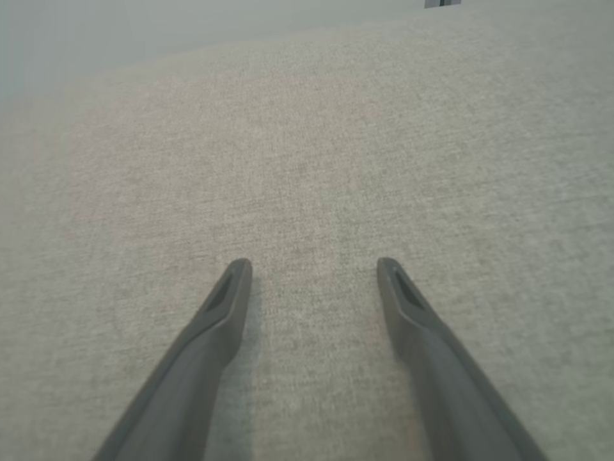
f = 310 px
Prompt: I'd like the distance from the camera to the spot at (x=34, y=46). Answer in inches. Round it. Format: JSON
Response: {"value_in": 20}

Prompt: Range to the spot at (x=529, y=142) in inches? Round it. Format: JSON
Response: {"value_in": 5}

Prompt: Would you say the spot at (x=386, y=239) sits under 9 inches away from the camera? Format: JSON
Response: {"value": true}

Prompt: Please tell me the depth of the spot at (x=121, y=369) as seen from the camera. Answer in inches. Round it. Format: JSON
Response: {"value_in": 4}

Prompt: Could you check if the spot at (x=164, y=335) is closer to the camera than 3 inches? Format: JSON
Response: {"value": false}

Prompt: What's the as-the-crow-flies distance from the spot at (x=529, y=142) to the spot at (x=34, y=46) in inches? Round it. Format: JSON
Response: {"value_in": 28}

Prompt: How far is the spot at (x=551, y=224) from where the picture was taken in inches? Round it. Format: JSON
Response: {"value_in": 4}

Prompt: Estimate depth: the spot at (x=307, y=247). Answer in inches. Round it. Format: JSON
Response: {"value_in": 4}

